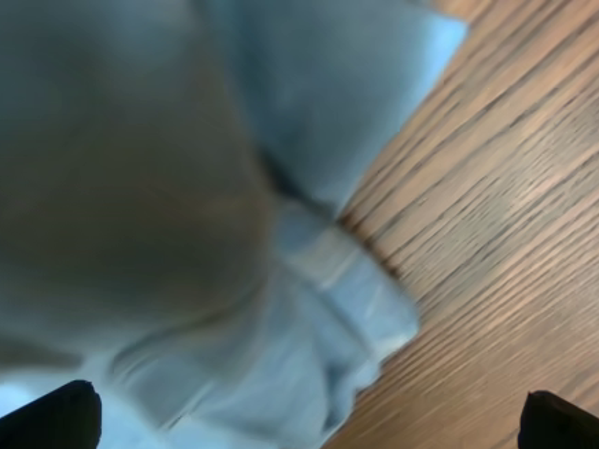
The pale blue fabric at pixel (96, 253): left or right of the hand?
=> Left.
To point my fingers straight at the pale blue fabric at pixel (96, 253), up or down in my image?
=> Up.
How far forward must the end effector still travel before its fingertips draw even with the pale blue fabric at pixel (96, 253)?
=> Roughly 5.1 centimetres.
